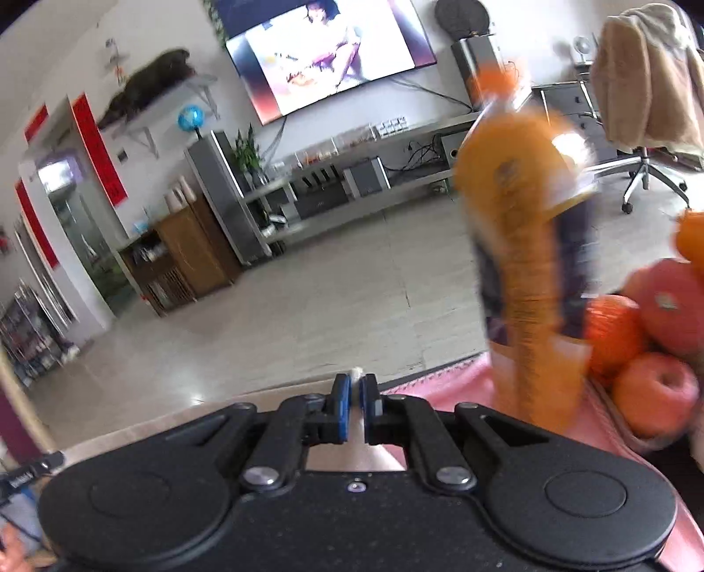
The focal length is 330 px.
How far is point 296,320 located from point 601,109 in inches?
61.29

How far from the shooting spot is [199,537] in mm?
37

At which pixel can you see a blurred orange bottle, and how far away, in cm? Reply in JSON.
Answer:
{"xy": [528, 247], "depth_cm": 16.0}

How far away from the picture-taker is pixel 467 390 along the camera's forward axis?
12.36 inches

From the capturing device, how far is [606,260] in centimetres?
90.9

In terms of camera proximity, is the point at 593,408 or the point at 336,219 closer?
the point at 593,408

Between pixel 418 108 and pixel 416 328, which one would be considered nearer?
pixel 416 328

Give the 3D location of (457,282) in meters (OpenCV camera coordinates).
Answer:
(0.358, -0.078, 1.158)

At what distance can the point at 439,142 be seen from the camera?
1800 millimetres

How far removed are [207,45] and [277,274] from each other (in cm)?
168.6

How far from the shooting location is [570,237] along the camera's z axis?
0.149m

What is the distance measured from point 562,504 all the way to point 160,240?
2392 mm

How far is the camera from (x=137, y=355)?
1.781m

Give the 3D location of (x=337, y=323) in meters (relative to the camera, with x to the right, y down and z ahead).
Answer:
(-0.083, 0.075, 1.229)

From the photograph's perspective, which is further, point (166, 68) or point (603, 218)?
point (166, 68)

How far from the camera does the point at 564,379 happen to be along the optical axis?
0.676 ft

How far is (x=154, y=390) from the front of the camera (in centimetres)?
135.1

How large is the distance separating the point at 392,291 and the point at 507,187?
1132 millimetres
